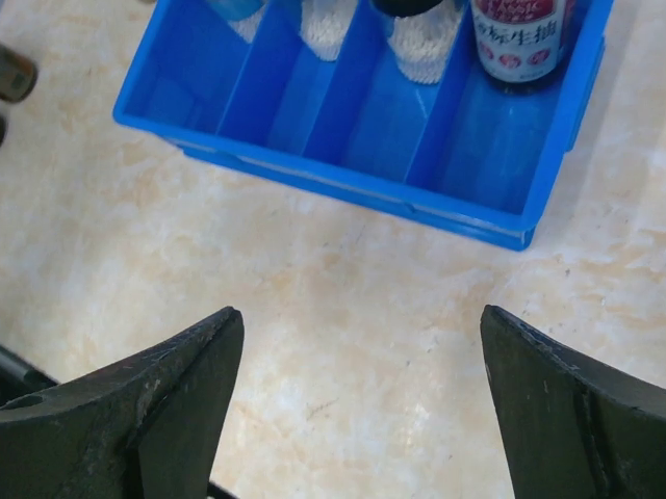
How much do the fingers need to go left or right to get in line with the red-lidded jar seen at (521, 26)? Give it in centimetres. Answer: Right by 9.2 cm
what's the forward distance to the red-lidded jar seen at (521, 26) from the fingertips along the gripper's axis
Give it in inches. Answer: About 7.6 in
